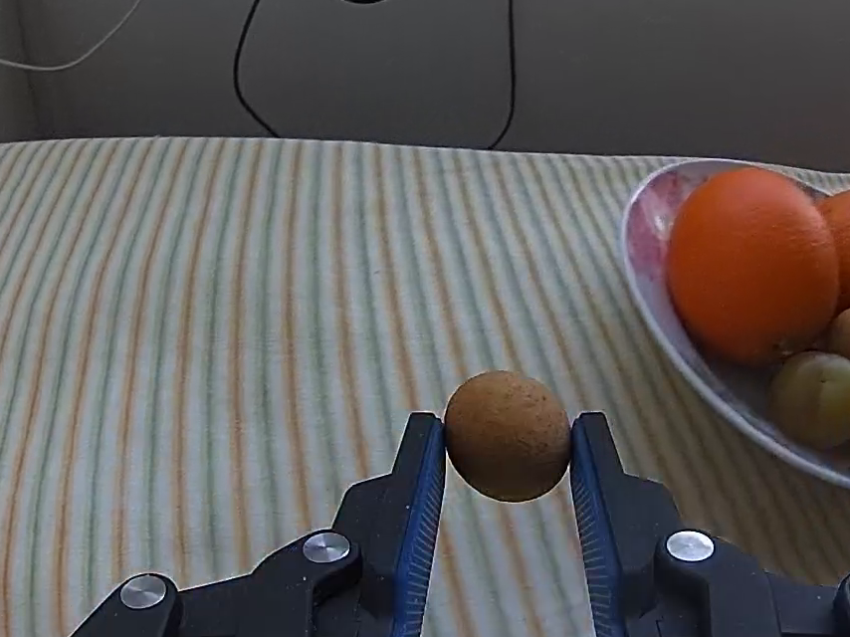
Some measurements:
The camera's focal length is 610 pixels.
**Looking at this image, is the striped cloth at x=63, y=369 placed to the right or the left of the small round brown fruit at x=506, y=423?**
left

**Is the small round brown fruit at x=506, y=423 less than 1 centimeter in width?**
No.

